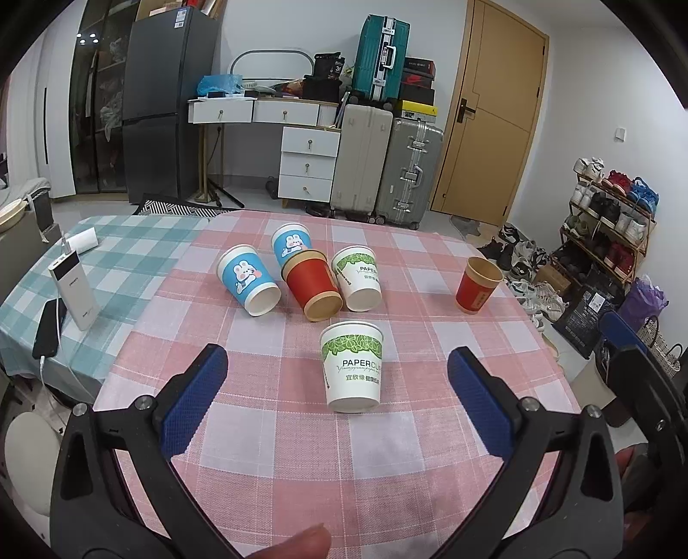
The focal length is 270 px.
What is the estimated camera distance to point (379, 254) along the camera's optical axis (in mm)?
556

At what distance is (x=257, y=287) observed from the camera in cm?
33.2

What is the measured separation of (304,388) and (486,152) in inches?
101.04

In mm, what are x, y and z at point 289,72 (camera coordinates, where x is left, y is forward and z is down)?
(357, 1539, -1471)

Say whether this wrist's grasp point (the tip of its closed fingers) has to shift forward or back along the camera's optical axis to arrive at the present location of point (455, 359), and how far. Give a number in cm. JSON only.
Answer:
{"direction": "back", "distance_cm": 2.6}

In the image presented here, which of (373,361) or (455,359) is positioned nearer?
(455,359)

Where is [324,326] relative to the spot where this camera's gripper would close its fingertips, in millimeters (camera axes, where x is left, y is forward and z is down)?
(17, 236, 43)

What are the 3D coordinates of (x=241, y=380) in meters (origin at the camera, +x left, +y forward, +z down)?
(0.110, 0.273, 0.126)

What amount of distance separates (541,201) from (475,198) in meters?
0.71

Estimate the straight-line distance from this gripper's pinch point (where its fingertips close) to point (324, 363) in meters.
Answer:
0.15

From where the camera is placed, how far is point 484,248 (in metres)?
1.69

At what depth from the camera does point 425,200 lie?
1710mm

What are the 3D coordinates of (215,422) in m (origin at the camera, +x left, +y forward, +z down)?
(0.127, 0.222, 0.158)

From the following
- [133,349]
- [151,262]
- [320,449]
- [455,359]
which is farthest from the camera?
[151,262]

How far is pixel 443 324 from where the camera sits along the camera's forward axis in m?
0.41

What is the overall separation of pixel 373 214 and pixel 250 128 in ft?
3.90

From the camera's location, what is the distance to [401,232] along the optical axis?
66.7 cm

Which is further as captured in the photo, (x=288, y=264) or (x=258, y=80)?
(x=258, y=80)

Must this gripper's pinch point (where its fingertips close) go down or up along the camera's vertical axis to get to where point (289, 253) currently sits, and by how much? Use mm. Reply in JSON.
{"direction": "up", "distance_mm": 63}

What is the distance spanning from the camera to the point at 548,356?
362mm

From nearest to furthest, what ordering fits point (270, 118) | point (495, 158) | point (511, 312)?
point (511, 312) < point (270, 118) < point (495, 158)

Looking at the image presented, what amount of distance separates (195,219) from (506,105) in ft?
8.69

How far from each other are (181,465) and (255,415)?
0.10m

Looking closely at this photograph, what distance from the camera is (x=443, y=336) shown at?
38.3 centimetres

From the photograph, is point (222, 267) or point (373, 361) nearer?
point (373, 361)

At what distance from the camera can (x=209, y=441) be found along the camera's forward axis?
203 mm

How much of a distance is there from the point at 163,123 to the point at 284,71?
952 millimetres
